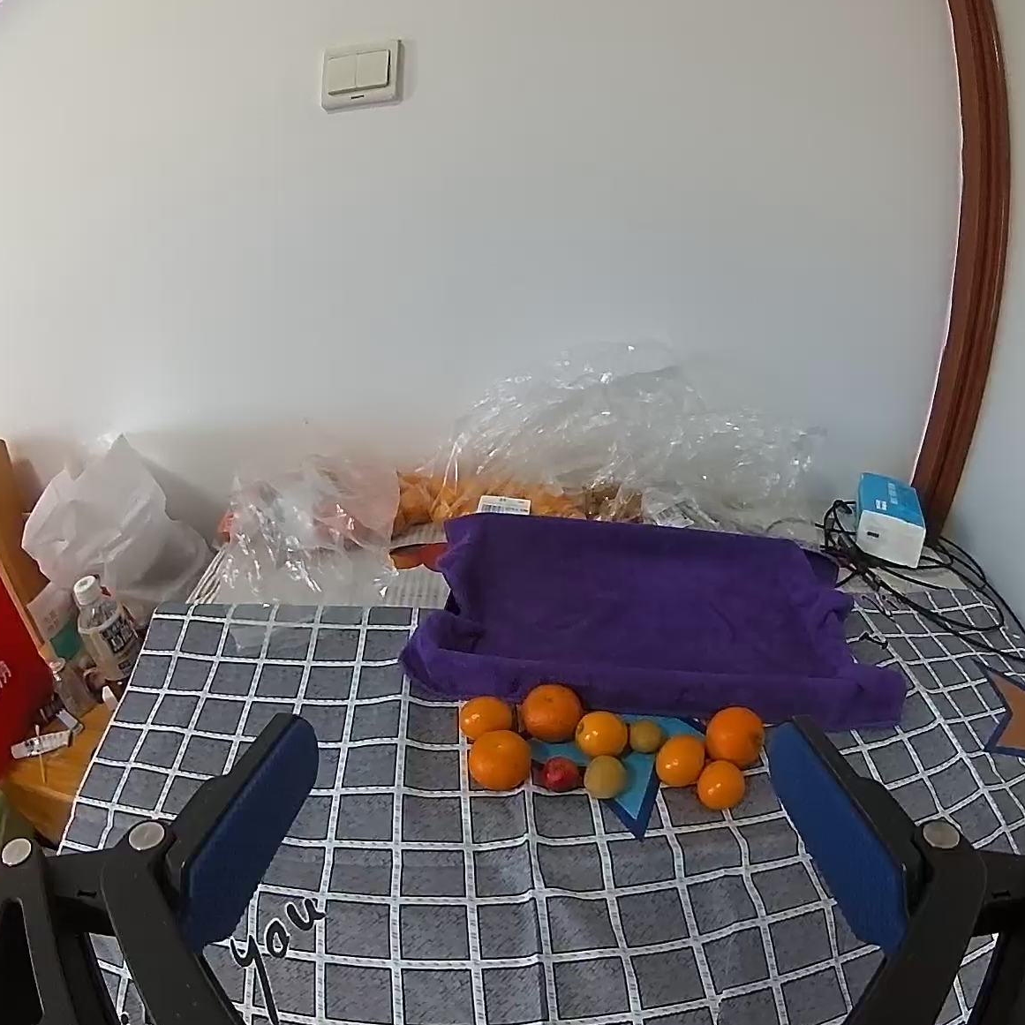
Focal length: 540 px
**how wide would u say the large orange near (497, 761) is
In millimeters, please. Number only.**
39

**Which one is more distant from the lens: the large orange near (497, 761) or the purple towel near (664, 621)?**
purple towel

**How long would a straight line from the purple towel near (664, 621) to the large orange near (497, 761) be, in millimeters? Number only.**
207

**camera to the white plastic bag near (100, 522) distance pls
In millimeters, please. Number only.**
464

